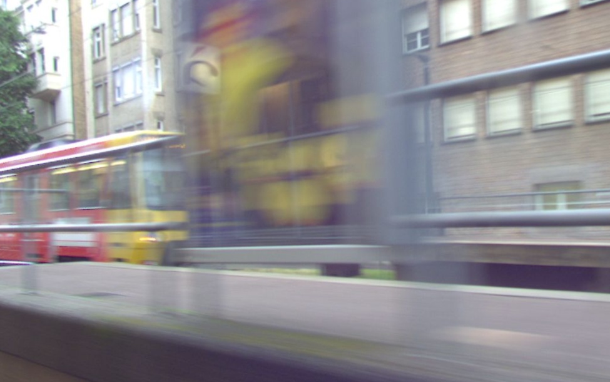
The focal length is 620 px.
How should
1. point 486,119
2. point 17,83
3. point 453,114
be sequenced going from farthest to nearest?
point 17,83 → point 453,114 → point 486,119

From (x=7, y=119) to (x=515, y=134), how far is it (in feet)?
142

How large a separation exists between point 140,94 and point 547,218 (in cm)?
3549

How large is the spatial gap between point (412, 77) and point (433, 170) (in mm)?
422

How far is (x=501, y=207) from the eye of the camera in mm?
1870

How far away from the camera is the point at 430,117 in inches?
87.1

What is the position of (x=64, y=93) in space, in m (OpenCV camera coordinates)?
(-15.97, -6.32, 44.50)

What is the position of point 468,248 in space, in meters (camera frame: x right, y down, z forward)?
(0.53, 0.18, 1.95)

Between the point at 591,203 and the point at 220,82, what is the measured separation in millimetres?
1737

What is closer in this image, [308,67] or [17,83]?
[308,67]

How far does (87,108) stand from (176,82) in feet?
136

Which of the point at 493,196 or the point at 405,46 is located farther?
the point at 405,46

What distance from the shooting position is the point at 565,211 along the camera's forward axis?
1636 millimetres

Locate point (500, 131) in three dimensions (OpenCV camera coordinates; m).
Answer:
(0.63, -0.18, 1.94)

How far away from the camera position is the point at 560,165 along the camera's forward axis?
174cm

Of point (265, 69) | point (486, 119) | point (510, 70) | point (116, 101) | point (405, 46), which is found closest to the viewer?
point (510, 70)

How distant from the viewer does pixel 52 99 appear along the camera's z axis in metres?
45.4

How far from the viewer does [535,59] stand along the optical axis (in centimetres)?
179

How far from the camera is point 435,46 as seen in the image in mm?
2201

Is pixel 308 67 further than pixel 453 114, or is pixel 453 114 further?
pixel 308 67

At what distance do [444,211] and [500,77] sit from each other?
450 mm

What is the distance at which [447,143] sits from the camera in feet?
6.46

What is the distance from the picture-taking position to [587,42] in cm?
166
